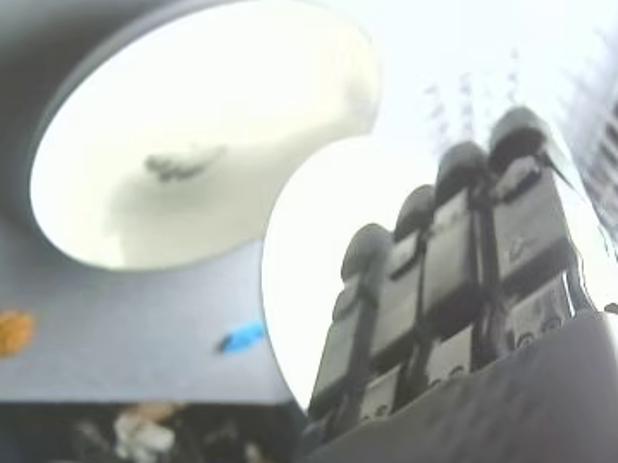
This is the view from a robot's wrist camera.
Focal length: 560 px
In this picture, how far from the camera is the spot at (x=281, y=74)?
Approximately 315 mm
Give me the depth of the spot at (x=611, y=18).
Approximately 459 mm
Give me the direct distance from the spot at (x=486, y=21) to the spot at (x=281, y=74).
Approximately 150 mm
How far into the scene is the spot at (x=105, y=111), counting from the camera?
Approximately 277 mm
